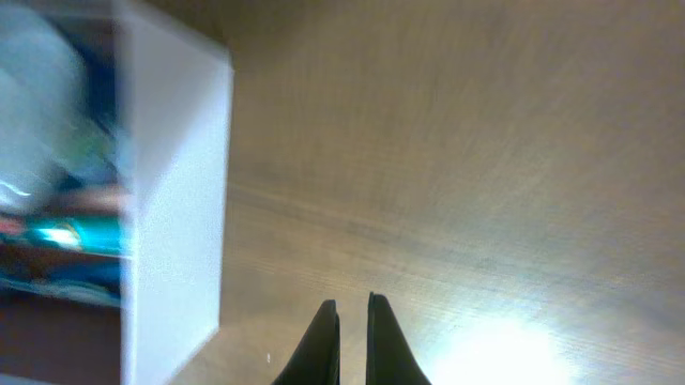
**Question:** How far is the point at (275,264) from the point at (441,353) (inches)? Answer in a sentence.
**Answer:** The point at (275,264) and the point at (441,353) sit about 5.0in from each other.

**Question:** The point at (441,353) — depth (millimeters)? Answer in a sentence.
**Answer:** The depth of the point at (441,353) is 230mm.

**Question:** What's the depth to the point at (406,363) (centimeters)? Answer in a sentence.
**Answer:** In camera coordinates, the point at (406,363) has a depth of 6.2cm.

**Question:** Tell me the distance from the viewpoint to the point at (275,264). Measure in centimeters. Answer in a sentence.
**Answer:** Seen from the camera, the point at (275,264) lies at a depth of 23.8cm.

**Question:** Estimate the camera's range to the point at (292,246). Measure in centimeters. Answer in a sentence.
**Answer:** The camera sees the point at (292,246) at a depth of 23.5cm.

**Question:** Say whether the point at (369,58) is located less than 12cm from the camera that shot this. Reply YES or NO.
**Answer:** NO

